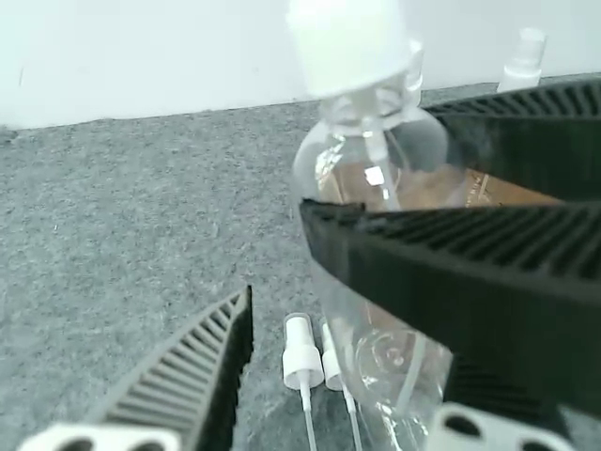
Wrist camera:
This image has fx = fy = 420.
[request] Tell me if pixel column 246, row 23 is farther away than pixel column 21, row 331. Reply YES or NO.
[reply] YES.
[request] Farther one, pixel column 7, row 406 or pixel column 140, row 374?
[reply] Pixel column 7, row 406.
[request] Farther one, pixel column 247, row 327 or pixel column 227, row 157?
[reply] Pixel column 227, row 157.
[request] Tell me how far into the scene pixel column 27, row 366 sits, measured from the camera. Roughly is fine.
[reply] Around 237 millimeters.
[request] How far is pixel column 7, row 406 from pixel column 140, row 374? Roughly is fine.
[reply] Around 189 millimeters.
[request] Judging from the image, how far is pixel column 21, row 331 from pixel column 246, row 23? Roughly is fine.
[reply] Around 314 millimeters.
